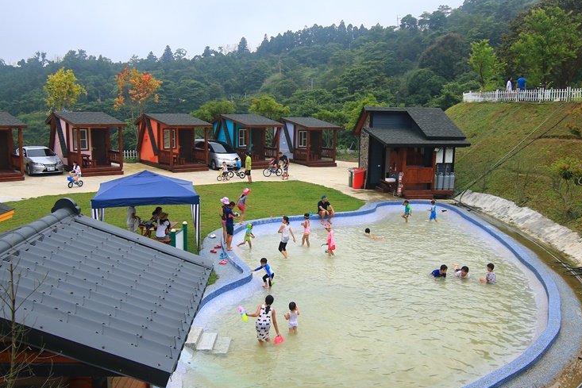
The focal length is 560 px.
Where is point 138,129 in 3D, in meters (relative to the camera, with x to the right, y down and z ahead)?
(-9.73, -4.10, 36.00)

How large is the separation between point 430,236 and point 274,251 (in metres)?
6.17

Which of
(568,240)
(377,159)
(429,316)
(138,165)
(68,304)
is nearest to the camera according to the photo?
(68,304)

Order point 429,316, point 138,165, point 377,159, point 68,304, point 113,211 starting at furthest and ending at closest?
1. point 138,165
2. point 377,159
3. point 113,211
4. point 429,316
5. point 68,304

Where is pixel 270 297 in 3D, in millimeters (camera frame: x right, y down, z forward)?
(-399, 2016, 10798)

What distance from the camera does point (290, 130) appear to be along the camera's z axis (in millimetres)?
38609

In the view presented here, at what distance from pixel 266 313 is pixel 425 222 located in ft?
43.5

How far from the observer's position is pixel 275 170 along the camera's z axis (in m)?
32.8

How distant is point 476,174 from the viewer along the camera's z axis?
28624mm

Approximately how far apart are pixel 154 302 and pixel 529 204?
20302mm

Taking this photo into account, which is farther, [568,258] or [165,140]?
[165,140]

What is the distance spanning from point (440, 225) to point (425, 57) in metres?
56.1

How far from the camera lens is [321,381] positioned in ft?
31.2

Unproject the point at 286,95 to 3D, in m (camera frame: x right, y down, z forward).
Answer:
(-0.64, -13.30, 76.38)

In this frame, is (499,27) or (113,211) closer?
(113,211)

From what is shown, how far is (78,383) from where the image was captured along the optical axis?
5.30 m

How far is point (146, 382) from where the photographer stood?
4600mm

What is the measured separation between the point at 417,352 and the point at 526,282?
20.0 ft

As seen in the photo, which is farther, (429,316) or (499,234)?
(499,234)

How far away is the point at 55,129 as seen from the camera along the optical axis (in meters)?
32.8

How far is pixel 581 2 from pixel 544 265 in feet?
121

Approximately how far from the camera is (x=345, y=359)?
33.8ft

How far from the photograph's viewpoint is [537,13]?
37.1 metres
